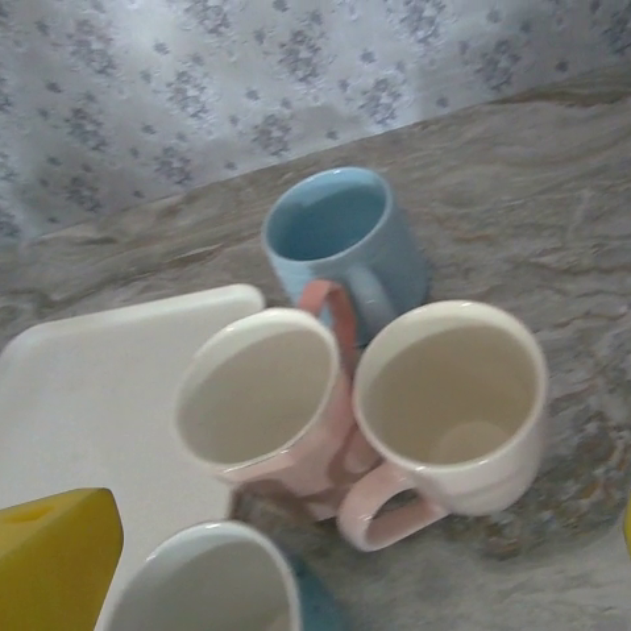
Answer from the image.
To tow the pink mug at (x=268, y=401) farther from the pink handle, which way should the robot drag it, left or right?
=> left
Which way would a fan aimed from the pink mug at (x=268, y=401) at the pink handle push the air, left or right as seen by the camera?
=> right
